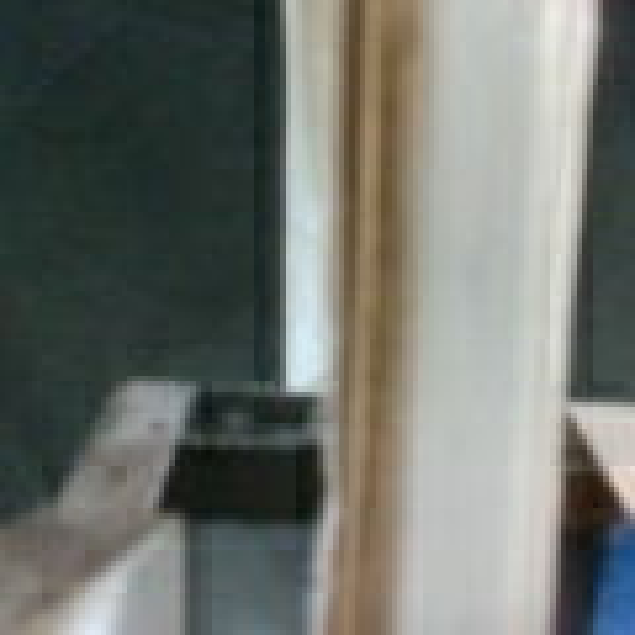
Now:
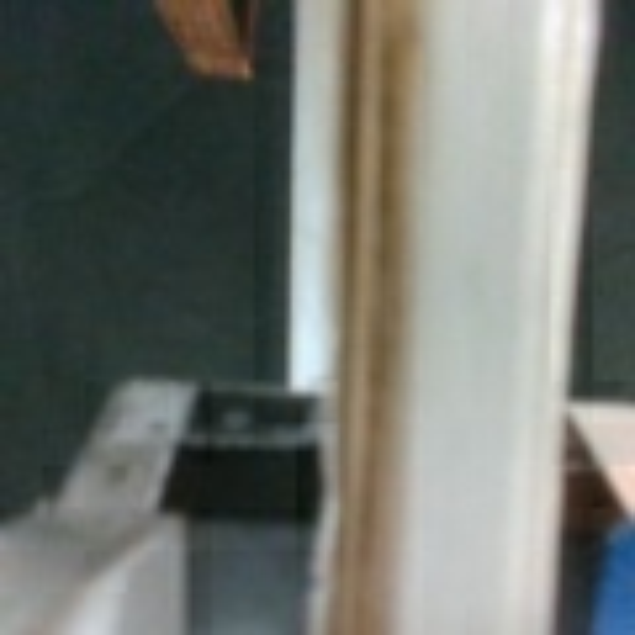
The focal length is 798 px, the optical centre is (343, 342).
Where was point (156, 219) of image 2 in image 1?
[69, 170]
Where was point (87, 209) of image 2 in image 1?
out of view
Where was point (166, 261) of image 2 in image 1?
[80, 215]
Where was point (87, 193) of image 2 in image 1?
out of view
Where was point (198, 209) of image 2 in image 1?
[112, 160]
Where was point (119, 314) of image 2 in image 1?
[32, 269]
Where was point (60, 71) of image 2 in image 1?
out of view
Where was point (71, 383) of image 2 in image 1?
out of view
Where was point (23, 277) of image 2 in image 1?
out of view
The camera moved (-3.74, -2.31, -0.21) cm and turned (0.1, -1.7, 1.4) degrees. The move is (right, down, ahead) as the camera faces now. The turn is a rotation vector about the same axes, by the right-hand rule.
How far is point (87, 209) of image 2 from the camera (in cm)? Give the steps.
In image 1: out of view, so can't triangulate
Depth by eye: about 50.7 cm
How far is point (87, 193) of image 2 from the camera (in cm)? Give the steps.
In image 1: out of view, so can't triangulate
Depth by eye: about 50.5 cm
